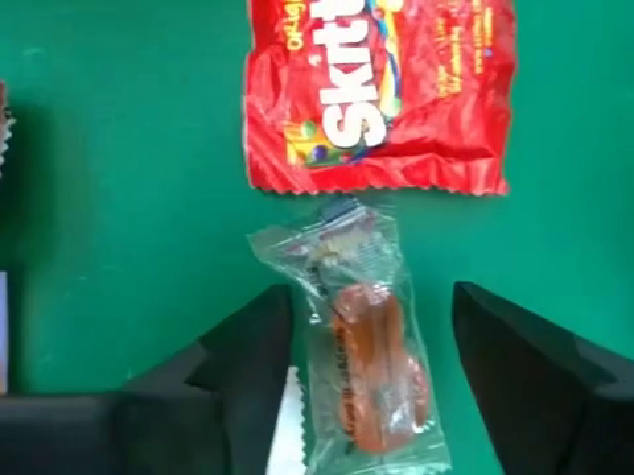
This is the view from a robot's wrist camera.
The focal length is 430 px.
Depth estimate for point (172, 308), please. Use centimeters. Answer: About 10.3 cm.
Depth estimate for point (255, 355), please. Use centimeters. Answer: About 7.4 cm.
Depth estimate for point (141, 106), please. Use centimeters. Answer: About 10.2 cm.
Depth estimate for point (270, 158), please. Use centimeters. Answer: About 10.4 cm.
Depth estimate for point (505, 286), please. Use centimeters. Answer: About 11.6 cm.
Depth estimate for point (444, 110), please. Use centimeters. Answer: About 10.4 cm.
